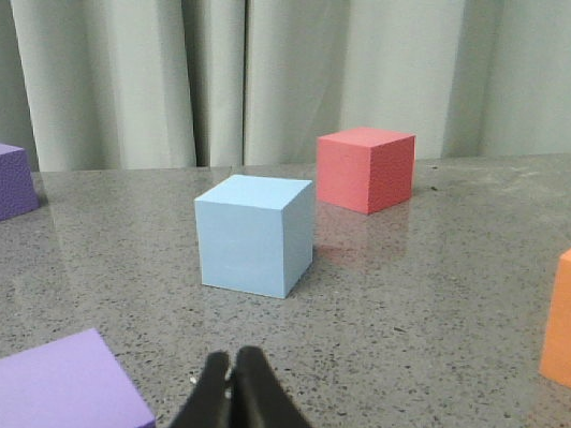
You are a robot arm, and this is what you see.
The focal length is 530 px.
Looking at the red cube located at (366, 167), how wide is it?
3.4 in
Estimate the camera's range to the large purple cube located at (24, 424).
6.1 in
